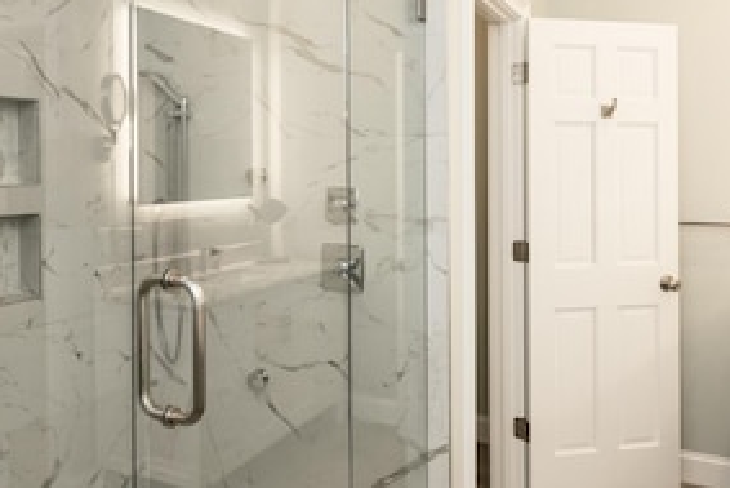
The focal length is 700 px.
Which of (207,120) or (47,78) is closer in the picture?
(207,120)

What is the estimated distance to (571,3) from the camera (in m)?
3.35

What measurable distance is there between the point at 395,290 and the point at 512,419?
1.19m

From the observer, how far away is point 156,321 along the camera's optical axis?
1434 mm

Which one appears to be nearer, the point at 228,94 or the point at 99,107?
the point at 228,94

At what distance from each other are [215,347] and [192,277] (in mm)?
168

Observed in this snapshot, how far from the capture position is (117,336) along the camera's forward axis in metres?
1.93

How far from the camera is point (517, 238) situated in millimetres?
2951

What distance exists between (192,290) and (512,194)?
185cm

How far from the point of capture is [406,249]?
2149mm

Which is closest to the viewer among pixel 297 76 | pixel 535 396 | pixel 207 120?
pixel 207 120

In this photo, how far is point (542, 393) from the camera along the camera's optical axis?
2972 millimetres

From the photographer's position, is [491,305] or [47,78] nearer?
[47,78]

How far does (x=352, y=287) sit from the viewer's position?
6.51 feet

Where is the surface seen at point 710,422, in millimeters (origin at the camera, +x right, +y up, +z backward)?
(1511, -763, -3293)

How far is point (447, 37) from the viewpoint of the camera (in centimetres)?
212

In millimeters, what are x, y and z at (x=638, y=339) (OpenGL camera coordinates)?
(1130, -379, -3063)

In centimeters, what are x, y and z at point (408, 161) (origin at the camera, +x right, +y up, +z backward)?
(13, 26, -213)

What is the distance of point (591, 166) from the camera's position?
9.68 feet

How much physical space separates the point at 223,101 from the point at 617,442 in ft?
7.73

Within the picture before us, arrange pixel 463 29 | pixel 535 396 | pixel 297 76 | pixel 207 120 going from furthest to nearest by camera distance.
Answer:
pixel 535 396 > pixel 463 29 > pixel 297 76 > pixel 207 120

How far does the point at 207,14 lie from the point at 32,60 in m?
0.64

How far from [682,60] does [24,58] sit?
2765 millimetres
